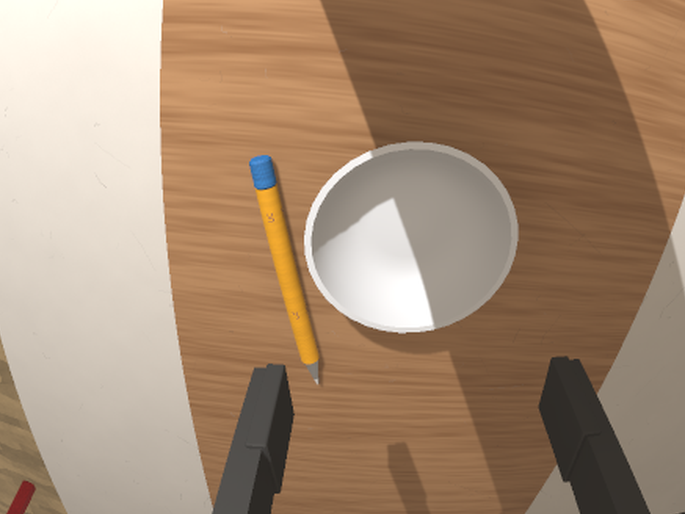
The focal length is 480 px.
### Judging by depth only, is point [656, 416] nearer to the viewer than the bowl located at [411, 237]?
No.

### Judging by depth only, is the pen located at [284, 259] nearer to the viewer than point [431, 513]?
Yes.

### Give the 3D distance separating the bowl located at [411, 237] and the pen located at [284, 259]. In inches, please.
2.4 inches.

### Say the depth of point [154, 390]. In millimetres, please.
292 millimetres.

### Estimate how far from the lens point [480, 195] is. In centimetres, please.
20.3 centimetres.

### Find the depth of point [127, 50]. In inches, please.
7.4 inches.

